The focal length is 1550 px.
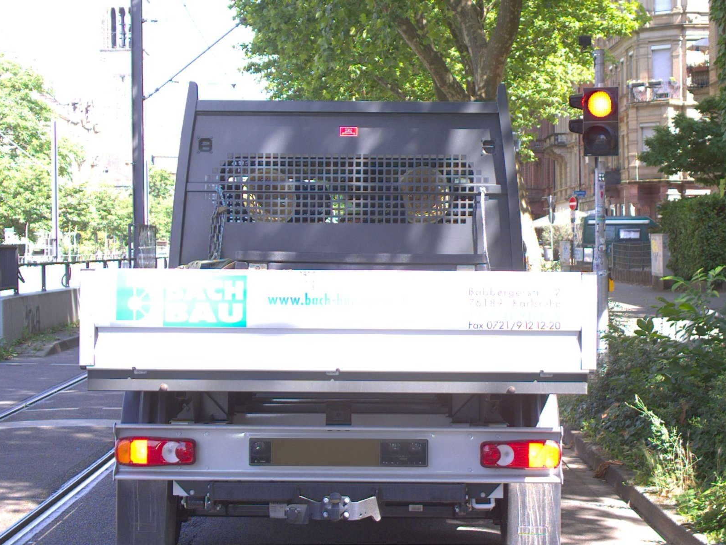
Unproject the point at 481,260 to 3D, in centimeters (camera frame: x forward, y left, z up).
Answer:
(862, -65, 7)

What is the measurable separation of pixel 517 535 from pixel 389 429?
2.62 ft

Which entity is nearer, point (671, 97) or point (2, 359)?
point (2, 359)

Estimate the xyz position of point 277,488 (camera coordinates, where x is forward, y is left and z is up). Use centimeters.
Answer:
(663, 36, -91)

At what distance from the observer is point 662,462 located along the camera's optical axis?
913 cm

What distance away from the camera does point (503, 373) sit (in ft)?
20.4

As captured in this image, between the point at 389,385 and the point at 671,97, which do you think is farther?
the point at 671,97

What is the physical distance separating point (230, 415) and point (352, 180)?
7.03 feet

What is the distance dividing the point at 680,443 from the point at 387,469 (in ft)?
8.71

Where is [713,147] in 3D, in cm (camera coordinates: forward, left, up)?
(4112, -927, 328)

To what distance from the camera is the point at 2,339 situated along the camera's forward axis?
20224 millimetres

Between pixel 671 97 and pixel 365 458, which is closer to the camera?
pixel 365 458

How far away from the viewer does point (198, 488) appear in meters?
6.60

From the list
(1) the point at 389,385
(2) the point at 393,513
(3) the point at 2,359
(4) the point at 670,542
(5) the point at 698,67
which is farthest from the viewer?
(5) the point at 698,67

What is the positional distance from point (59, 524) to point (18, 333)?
508 inches

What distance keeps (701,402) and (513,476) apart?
4156mm

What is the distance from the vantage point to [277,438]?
21.7 feet

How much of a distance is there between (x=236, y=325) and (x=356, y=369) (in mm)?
513

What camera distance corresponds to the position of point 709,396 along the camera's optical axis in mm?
10056

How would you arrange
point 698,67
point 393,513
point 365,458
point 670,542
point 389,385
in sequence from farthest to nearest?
point 698,67, point 670,542, point 393,513, point 365,458, point 389,385

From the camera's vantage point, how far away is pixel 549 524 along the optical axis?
707 centimetres

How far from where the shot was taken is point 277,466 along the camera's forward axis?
6.66 metres

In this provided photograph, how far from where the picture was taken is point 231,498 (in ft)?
21.5
